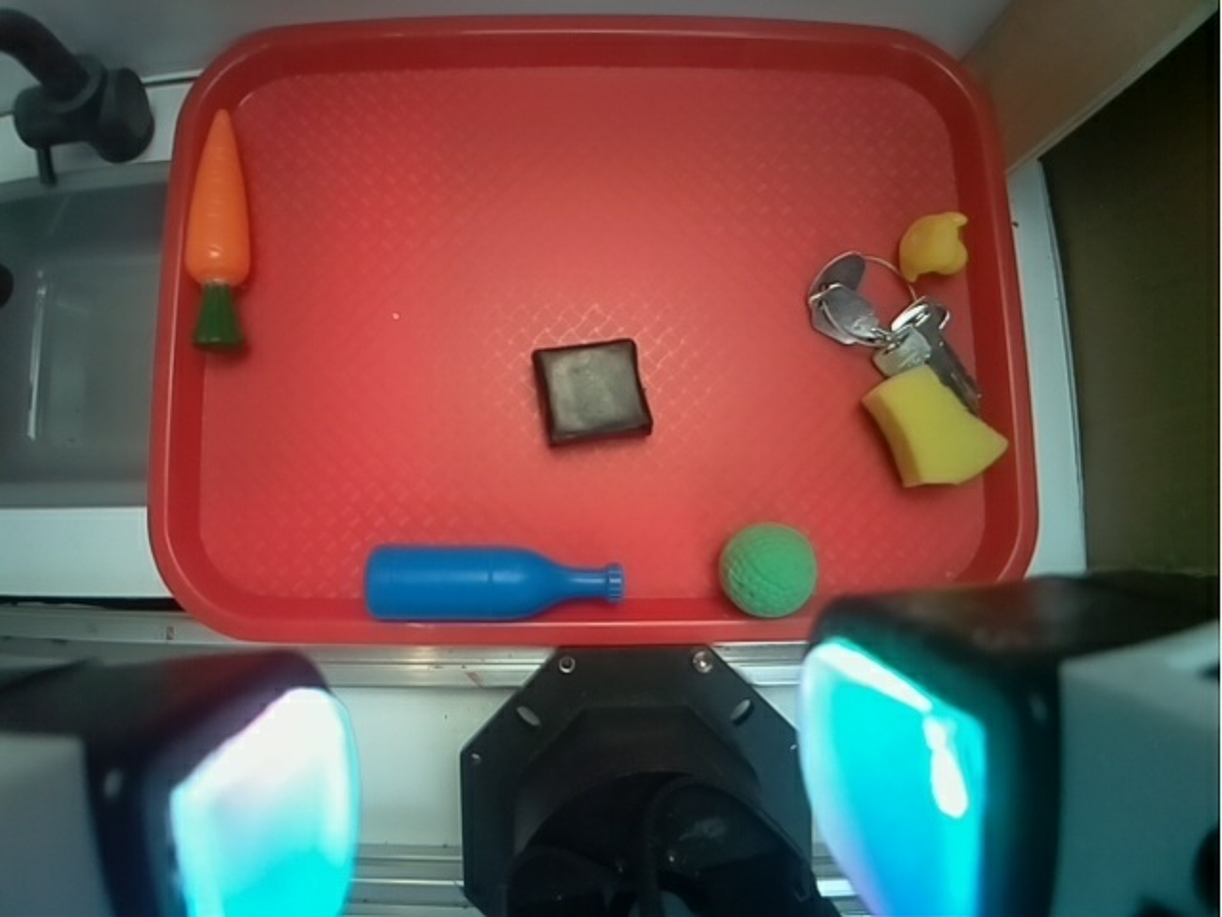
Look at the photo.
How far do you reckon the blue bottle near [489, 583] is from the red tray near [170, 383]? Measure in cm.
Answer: 17.2 centimetres.
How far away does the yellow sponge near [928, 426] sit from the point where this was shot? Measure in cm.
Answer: 28.2 centimetres.
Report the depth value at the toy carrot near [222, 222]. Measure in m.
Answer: 0.281 metres.
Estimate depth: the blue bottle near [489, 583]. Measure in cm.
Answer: 26.5 centimetres.
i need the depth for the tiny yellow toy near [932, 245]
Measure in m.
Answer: 0.291 metres.
